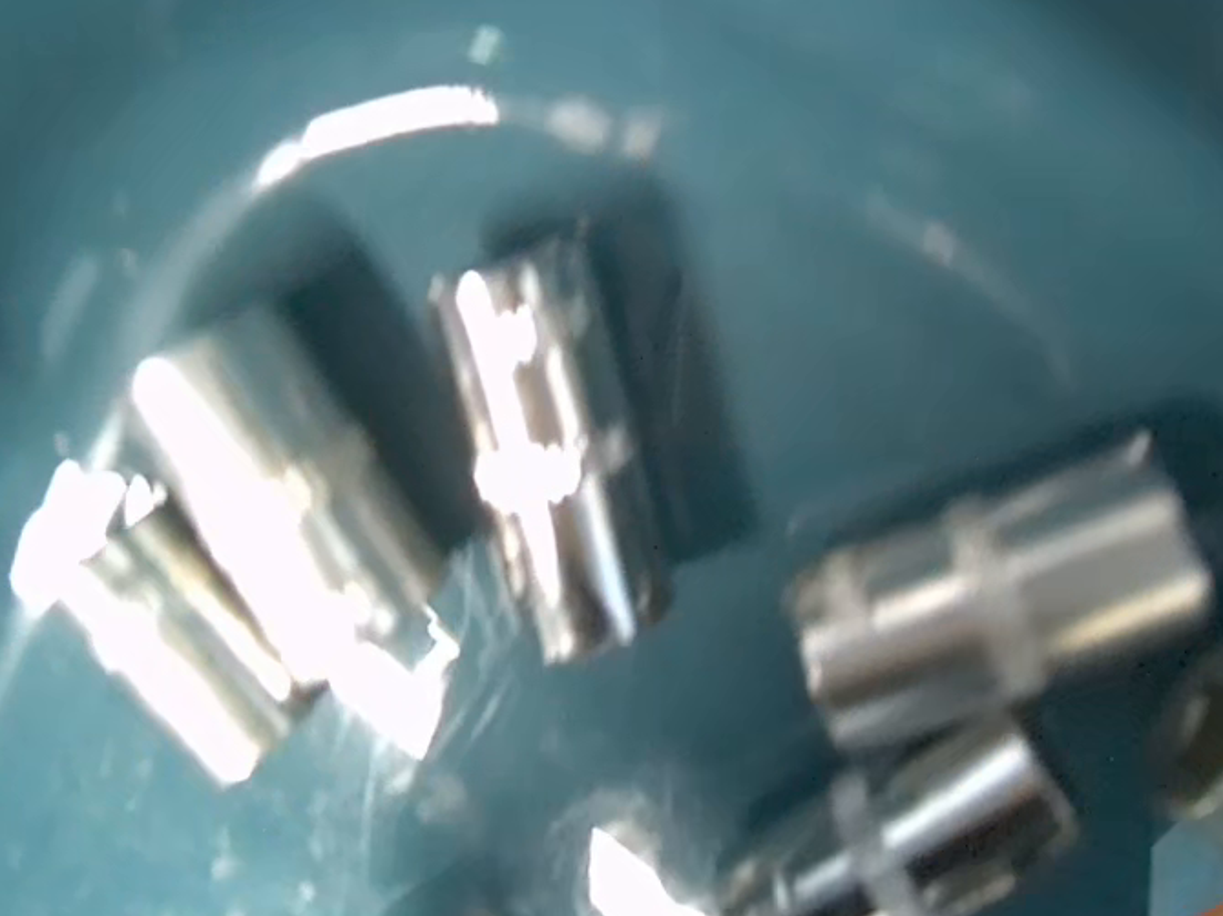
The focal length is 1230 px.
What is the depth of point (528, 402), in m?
0.084
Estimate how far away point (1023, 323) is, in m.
0.085
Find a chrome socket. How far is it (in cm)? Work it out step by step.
Location: (1032, 588)
Opposite edges: (805, 675), (1188, 522)
Span in the image = sqrt((1188 - 805)**2 + (675 - 522)**2) = 412 px
Actual span ~ 2.8 cm
Distance from the camera = focal length * actual span / span in the image = 1230 * 2.8 / 412 = 8.4 cm
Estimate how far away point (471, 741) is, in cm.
9.8
